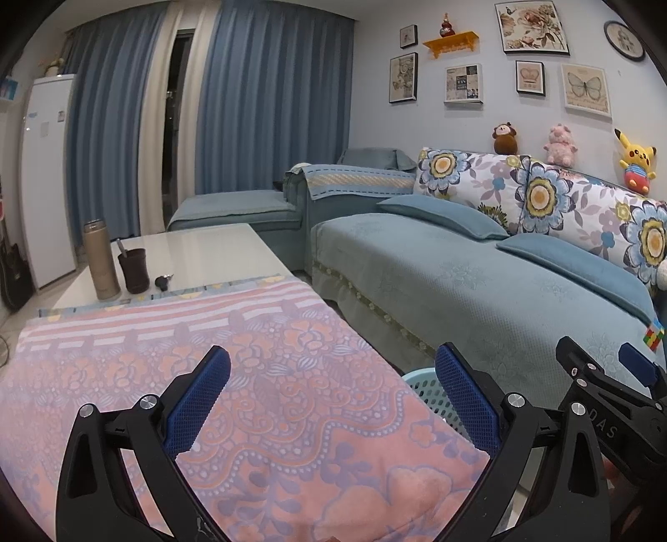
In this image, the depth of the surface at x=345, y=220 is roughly 110.8 cm.
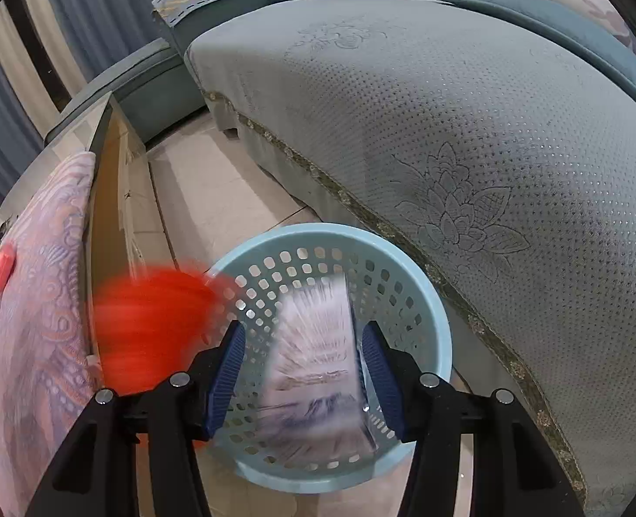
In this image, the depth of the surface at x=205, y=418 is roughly 6.1 cm.
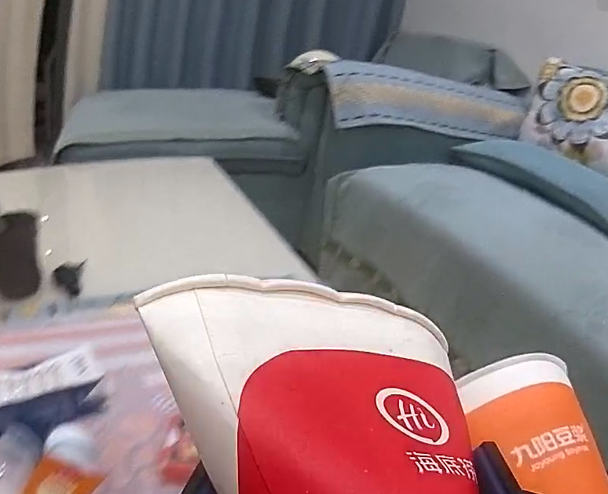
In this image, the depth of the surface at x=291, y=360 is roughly 10.3 cm.
